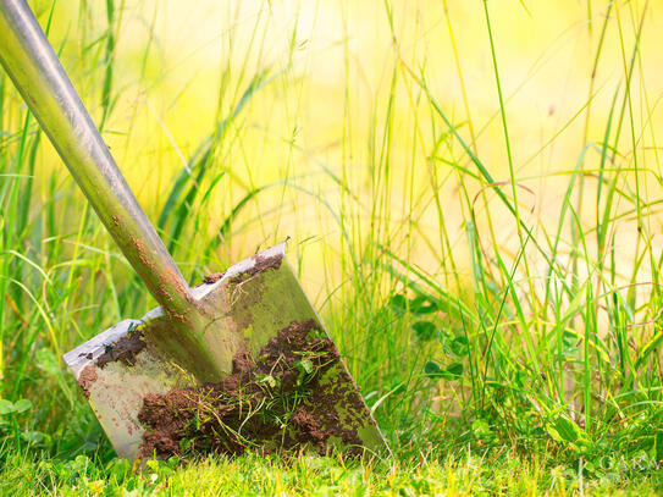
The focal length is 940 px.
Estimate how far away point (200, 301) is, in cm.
69.9
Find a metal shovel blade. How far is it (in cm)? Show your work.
Location: (254, 369)
Edge pixels: (78, 381), (347, 371)
Apparent size = √((347 − 78)² + (381 − 371)²) = 269 px
Physical size ≈ 20.0 cm
Distance = focal length × physical size / apparent size = 940 × 20.0 / 269 = 69.9 cm
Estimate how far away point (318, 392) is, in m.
0.70
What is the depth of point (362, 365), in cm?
79.8
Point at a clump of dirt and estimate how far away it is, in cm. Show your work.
Location: (263, 403)
Edge pixels: (143, 435), (353, 384)
Apparent size = √((353 − 143)² + (435 − 384)²) = 216 px
Physical size ≈ 16.0 cm
Distance = focal length × physical size / apparent size = 940 × 16.0 / 216 = 69.6 cm
